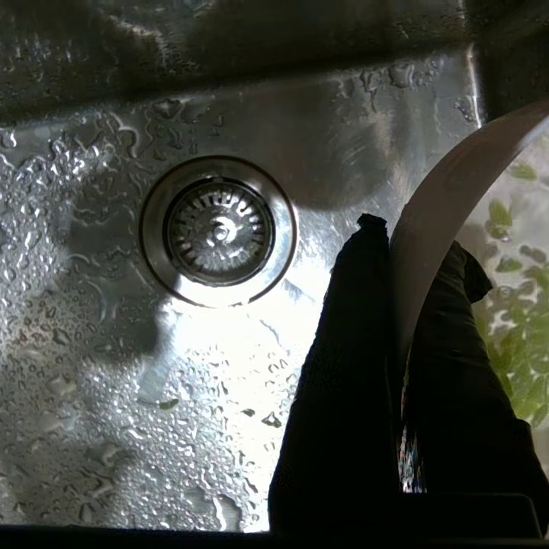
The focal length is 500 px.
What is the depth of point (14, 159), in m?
0.325
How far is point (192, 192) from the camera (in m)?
0.366
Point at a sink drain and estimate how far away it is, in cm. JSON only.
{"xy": [217, 218], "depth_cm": 37.6}
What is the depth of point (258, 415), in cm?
41.8
